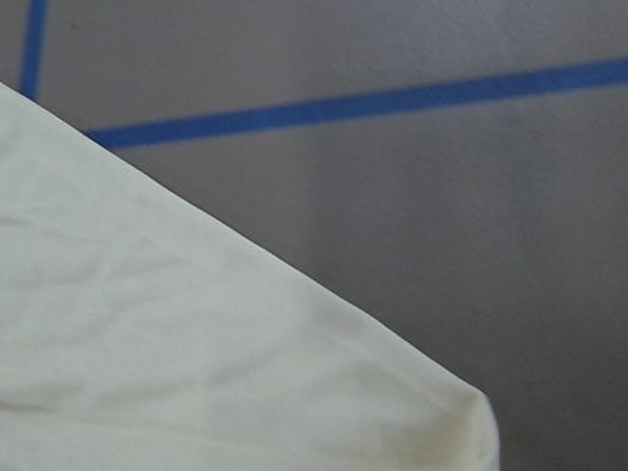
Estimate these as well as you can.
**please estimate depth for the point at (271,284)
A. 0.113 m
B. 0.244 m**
B

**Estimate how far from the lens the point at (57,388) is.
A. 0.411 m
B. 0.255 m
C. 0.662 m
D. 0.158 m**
B

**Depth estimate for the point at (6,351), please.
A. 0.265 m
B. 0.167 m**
A

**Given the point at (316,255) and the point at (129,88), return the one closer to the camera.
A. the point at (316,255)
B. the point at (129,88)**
A

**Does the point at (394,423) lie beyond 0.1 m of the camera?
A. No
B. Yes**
B

